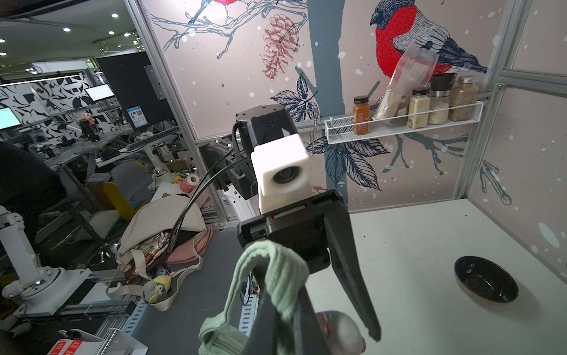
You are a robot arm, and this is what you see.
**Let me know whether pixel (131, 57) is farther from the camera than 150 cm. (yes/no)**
no

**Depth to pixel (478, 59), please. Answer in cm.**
I'd estimate 60.7 cm.

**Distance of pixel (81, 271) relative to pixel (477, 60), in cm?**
They're about 155.2 cm apart.

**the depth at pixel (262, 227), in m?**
That's 0.186 m.

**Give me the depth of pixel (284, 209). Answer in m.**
0.191 m or so.

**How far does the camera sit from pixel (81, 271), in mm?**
774 mm or so.

